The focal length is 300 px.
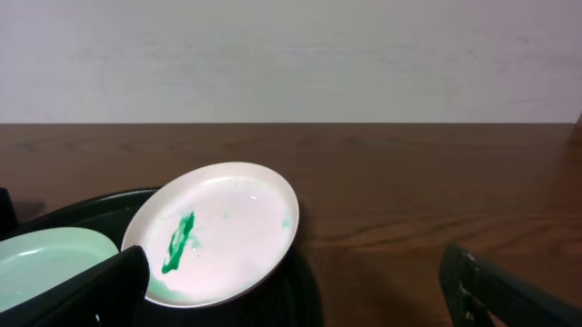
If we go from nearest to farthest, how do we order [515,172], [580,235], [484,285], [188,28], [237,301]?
[484,285]
[237,301]
[580,235]
[515,172]
[188,28]

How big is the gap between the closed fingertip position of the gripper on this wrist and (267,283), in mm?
202

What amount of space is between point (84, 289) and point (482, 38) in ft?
2.061

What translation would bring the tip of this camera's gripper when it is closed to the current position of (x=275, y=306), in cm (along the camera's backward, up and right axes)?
(-16.5, -9.3, -1.1)

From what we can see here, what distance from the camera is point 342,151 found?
1.653 feet

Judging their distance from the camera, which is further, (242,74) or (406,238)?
(242,74)

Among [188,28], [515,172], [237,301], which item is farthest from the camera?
[188,28]

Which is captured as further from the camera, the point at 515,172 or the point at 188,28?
the point at 188,28

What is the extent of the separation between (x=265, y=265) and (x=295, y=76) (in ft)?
1.248

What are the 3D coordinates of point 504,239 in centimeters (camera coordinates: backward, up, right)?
(-32.7, -8.6, 24.2)

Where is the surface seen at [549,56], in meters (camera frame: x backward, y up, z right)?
(-0.511, 0.185, 0.457)

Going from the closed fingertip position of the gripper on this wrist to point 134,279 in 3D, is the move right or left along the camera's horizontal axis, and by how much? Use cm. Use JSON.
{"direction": "left", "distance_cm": 4.6}

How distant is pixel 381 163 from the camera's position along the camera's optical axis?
467mm

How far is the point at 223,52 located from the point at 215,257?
385 mm

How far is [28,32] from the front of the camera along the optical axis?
0.540 meters

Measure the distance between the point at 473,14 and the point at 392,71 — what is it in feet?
0.497

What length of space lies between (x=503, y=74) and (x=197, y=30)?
55.6cm

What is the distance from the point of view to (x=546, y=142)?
1.720 feet

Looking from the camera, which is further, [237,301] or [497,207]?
[497,207]

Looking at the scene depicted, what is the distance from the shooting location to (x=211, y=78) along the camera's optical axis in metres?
0.562

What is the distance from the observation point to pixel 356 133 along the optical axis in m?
0.559

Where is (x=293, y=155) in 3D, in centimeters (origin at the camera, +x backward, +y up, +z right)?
(-49.4, 1.1, 0.8)

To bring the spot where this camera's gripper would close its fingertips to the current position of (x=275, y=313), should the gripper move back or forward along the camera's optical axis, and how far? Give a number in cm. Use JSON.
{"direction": "forward", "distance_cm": 15.9}

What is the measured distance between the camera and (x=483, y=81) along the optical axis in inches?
21.20

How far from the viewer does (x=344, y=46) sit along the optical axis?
1.715ft

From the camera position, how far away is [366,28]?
0.506 metres

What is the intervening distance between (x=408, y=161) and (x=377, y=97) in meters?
0.154
